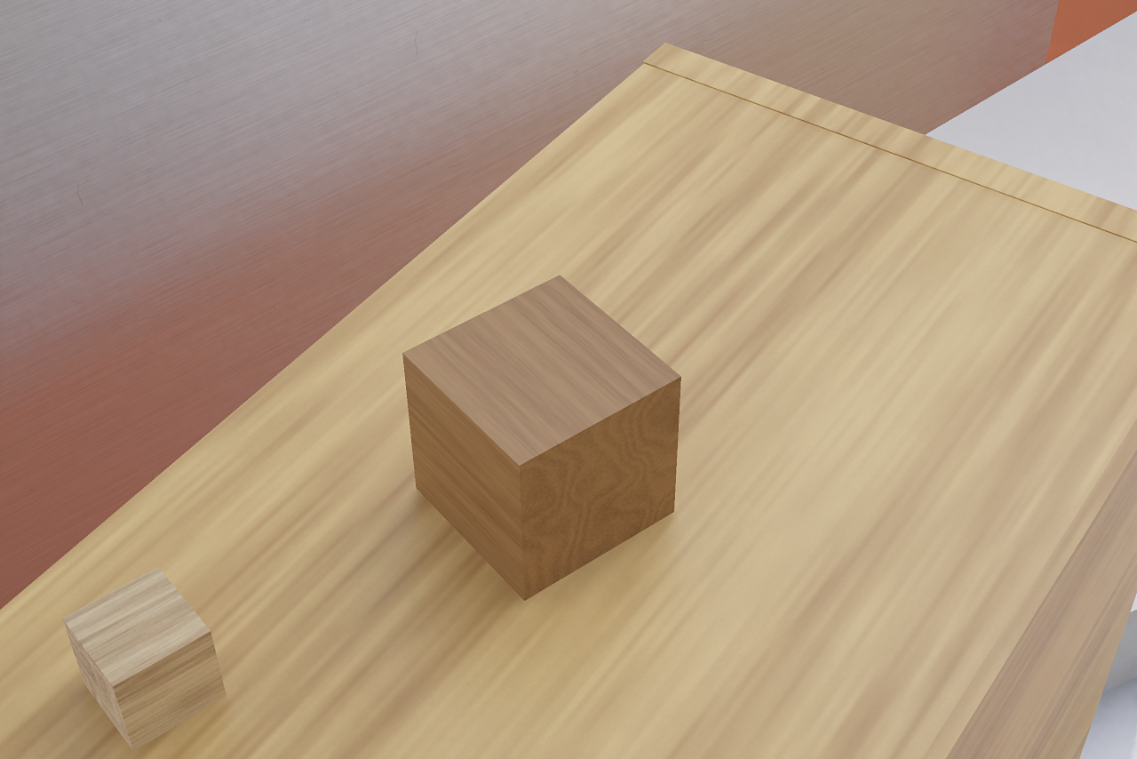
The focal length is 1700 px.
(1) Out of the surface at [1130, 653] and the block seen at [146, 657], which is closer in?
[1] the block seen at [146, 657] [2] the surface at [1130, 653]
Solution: 1
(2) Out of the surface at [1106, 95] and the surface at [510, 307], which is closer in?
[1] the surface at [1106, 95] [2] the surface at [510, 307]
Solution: 2
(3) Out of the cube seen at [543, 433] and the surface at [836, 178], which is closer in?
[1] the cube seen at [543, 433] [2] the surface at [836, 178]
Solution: 1
